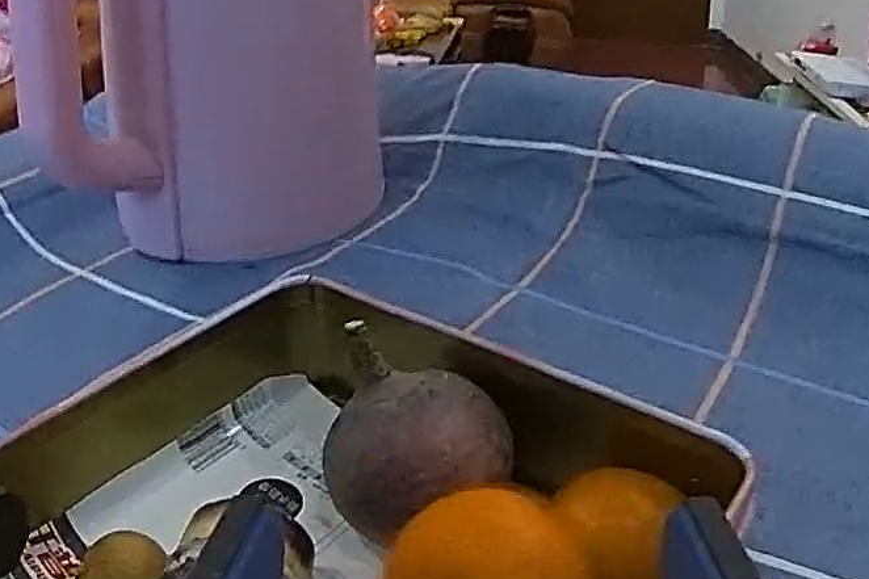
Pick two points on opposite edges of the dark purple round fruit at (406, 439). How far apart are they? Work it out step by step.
Physical size ~ 4.5 cm
Edges: (359, 530), (444, 370)
Apparent size = sqrt((444 - 359)**2 + (530 - 370)**2) = 181 px
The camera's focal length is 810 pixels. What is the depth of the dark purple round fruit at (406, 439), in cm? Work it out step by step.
Distance = focal length * physical size / apparent size = 810 * 4.5 / 181 = 20.1 cm
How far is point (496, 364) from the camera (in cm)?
21.3
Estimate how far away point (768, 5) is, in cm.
332.9
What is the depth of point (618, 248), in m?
0.344
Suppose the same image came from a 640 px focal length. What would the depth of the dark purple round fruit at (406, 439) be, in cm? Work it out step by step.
Distance = focal length * physical size / apparent size = 640 * 4.5 / 181 = 15.9 cm
